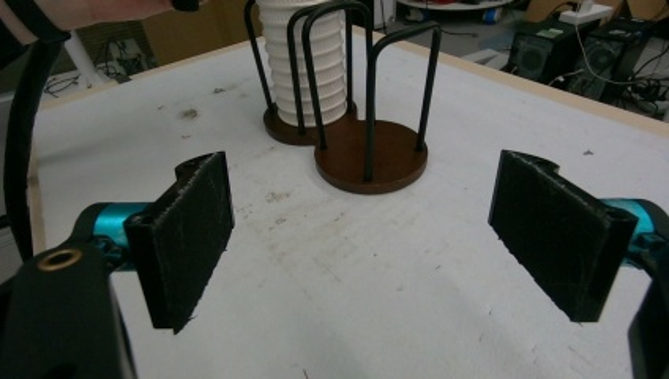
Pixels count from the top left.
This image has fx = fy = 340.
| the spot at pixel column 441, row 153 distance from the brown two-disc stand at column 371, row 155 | 9.5cm |
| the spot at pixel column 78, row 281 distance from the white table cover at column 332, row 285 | 18.6cm |
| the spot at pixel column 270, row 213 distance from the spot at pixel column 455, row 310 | 15.9cm |
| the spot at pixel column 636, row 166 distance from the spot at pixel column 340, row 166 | 26.2cm |
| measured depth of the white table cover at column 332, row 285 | 23.3cm |
